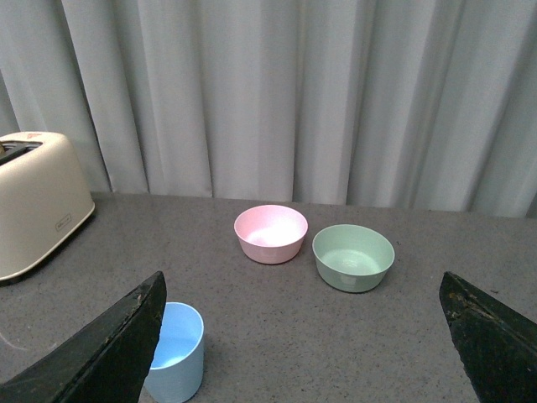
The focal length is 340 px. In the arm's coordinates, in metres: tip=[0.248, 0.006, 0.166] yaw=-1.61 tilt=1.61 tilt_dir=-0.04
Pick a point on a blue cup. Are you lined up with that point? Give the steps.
Blue cup: at (176, 373)
Spot straight below the gripper: below the picture
Offset right in the picture: about -0.098 m
Offset up in the picture: about 0.117 m
Picture right, in the arm's axes = (cos(yaw), sin(yaw)) = (cos(-1.61), sin(-1.61)) = (-0.039, -0.999)
Picture up, in the arm's axes = (-sin(yaw), cos(yaw)) = (0.999, -0.039)
Move = offset right * picture right + offset up * picture up = -0.098 * (-0.039, -0.999) + 0.117 * (0.999, -0.039) = (0.121, 0.093) m
New position = tip + move = (0.248, 0.006) + (0.121, 0.093) = (0.369, 0.099) m
Distance to move = sqrt(0.121^2 + 0.093^2) = 0.153 m
Lined up (within 0.02 m)? 0.153 >= 0.02, so no
